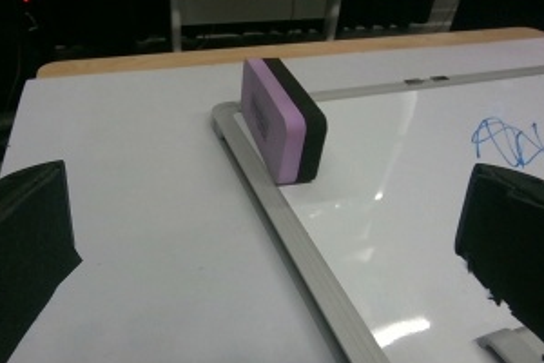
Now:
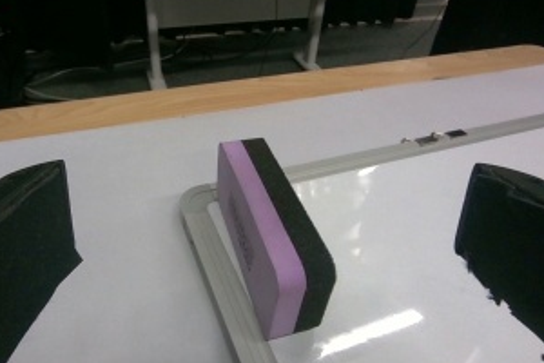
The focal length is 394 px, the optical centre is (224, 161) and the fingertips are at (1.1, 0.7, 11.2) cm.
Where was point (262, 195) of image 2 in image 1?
[276, 85]
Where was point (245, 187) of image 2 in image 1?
[264, 81]
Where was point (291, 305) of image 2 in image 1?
[295, 148]
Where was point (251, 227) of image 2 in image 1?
[267, 105]
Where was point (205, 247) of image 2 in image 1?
[232, 137]
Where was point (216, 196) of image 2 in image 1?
[240, 105]
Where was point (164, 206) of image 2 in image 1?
[198, 119]
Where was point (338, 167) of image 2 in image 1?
[338, 95]
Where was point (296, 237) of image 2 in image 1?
[300, 105]
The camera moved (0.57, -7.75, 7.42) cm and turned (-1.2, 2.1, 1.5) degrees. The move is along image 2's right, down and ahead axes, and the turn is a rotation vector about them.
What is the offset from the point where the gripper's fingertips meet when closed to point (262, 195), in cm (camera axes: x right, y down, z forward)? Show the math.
Match in image 1: (276, 85)
Lens distortion: small
Without the rotation = (276, 85) rotated by (1.2, -2.1, -1.5) degrees = (259, 76)
Parallax in y = 76 − 195 = -119 px
Pixels from centre = 76 − 161 = -85 px
Depth = (focal length × move down − pixels from centre × move ahead) / parallax = (394 × (-7.75) − (-85) × 7.42) / (-119) = (-3053.5 − (-630.7)) / (-119) = -2422.8 / (-119) = 20.4 cm
Right of the camera = (x − centre x) × depth / focal length = (262 − 224) × 20.4 / 394 = 2.0 cm
Down from the camera = (y − centre y) × depth / focal length = (195 − 161) × 20.4 / 394 = 1.8 cm
Offset = (right, down, depth) − fingertips = (2.0, 1.8, 20.4) − (1.1, 0.7, 11.2) = (0.9, 1.1, 9.2) cm
Between the fingers? no
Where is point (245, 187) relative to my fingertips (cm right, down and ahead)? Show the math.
Match in image 1: (264, 81)
Lens distortion: small
Without the rotation = (264, 81) rotated by (1.2, -2.1, -1.5) degrees = (247, 72)
Parallax in y = 72 − 187 = -115 px
Pixels from centre = 72 − 161 = -89 px
Depth = (focal length × move down − pixels from centre × move ahead) / parallax = (394 × (-7.75) − (-89) × 7.42) / (-115) = (-3053.5 − (-660.38)) / (-115) = -2393.12 / (-115) = 20.8 cm
Right of the camera = (x − centre x) × depth / focal length = (245 − 224) × 20.8 / 394 = 1.1 cm
Down from the camera = (y − centre y) × depth / focal length = (187 − 161) × 20.8 / 394 = 1.4 cm
Offset = (right, down, depth) − fingertips = (1.1, 1.4, 20.8) − (1.1, 0.7, 11.2) = (0.0, 0.7, 9.6) cm
Between the fingers? no
